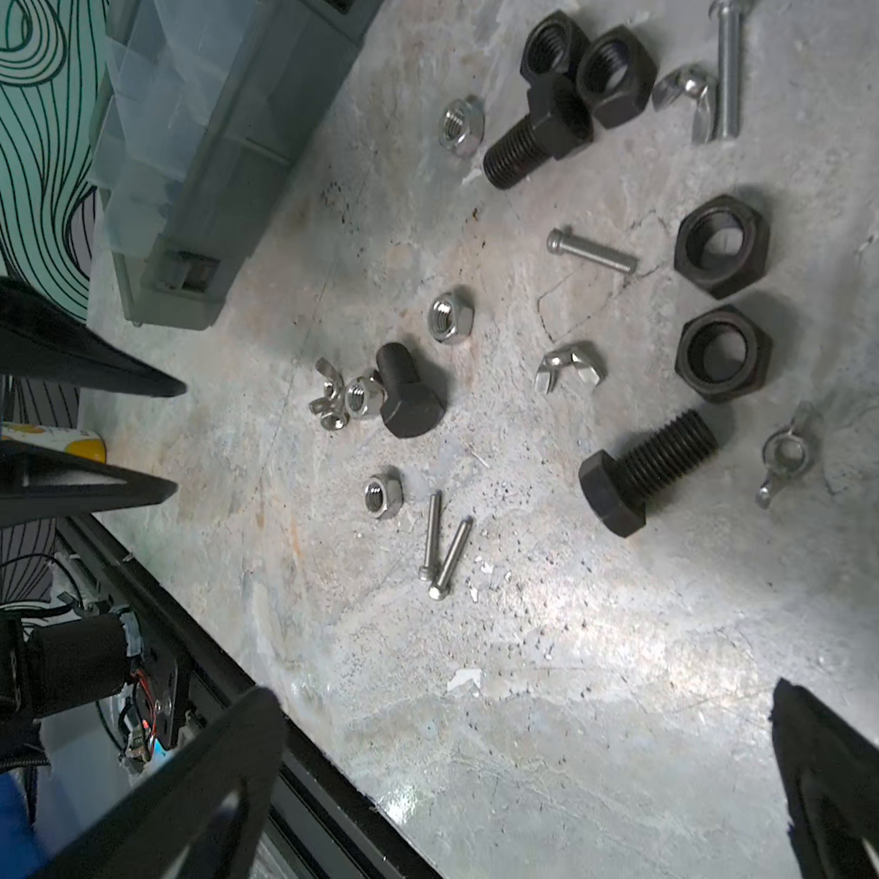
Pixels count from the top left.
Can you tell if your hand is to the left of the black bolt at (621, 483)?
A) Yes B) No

A

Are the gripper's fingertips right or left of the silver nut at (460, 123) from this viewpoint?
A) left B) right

B

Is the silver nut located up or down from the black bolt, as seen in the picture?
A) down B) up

B

